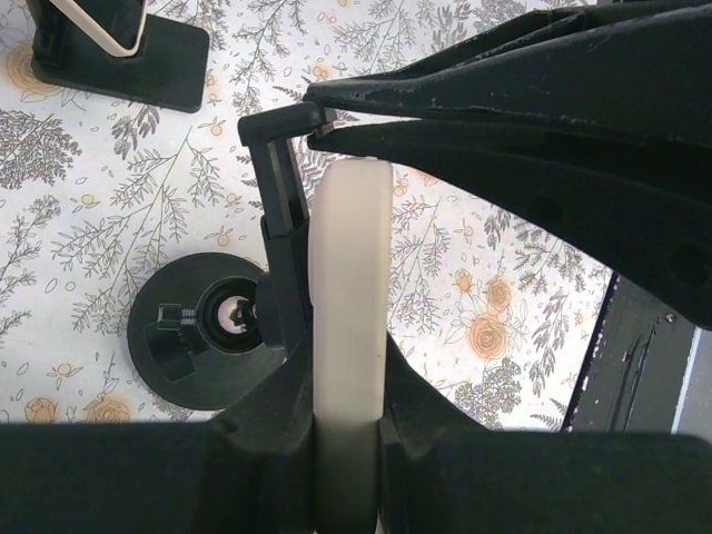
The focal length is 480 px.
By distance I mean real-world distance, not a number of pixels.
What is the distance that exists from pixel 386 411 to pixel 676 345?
0.548 metres

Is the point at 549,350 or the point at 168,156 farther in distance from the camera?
the point at 549,350

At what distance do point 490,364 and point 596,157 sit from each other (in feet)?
1.166

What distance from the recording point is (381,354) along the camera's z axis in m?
0.079

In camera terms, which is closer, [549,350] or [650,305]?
[549,350]

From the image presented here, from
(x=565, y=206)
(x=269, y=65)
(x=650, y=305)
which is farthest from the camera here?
(x=650, y=305)

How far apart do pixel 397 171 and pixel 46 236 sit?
0.276m

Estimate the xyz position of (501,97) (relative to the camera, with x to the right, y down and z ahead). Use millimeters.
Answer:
(33, -38, 107)

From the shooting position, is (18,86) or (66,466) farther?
(18,86)

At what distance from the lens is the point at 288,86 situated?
15.93 inches

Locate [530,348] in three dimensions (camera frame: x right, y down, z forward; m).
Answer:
(0.163, 0.077, 0.446)

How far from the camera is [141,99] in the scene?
0.356m

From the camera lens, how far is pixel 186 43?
37.3cm

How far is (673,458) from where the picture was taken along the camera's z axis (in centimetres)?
3.3

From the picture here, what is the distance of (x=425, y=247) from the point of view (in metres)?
0.425

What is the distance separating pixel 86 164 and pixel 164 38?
116 mm

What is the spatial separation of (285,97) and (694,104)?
364 millimetres

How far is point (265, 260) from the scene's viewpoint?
0.373 metres

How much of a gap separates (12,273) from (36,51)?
151 mm

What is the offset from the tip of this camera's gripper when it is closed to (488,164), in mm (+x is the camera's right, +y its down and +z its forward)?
(34, -45, -32)

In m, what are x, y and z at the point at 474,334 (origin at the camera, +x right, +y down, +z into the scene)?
(0.106, 0.060, 0.428)

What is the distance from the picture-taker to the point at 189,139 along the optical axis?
36.8 centimetres

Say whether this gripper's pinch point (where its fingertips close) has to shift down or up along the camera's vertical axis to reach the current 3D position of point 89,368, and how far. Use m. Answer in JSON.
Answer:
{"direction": "down", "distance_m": 0.048}

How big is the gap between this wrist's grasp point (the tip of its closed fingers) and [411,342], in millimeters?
265

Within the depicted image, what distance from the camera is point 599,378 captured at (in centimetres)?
46.7

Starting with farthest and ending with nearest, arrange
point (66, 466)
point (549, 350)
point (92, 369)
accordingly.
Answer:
point (549, 350), point (92, 369), point (66, 466)

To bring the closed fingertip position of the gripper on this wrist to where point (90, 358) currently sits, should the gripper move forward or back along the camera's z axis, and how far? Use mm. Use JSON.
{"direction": "forward", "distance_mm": 170}
